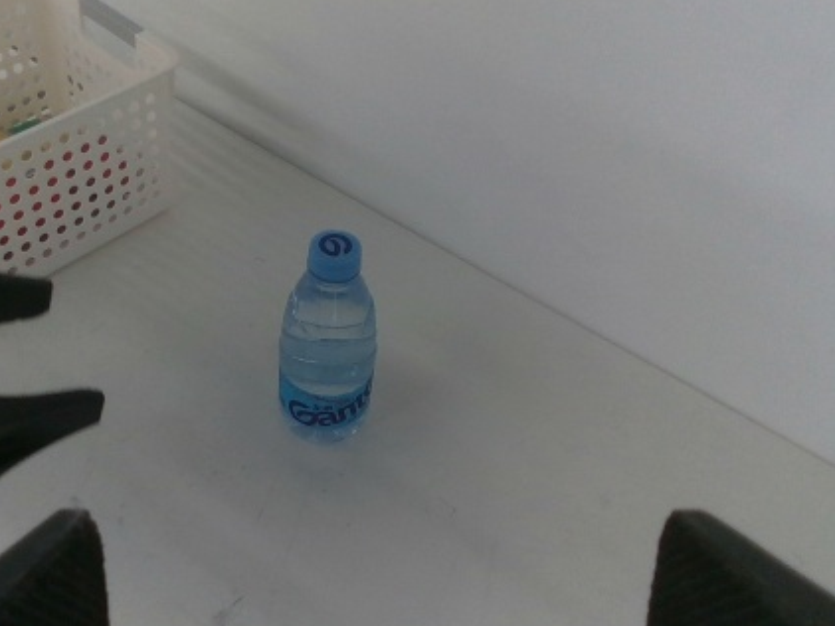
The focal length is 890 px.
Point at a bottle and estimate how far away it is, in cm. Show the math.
Pixel: (329, 359)
Edge pixels: (279, 333), (376, 333)
Apparent size = 376 - 279 = 97 px
Real size ~ 6.2 cm
Depth = focal length * real size / apparent size = 890 * 6.2 / 97 = 56.9 cm
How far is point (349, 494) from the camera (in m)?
0.599
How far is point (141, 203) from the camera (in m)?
0.747
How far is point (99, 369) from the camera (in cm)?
65.5
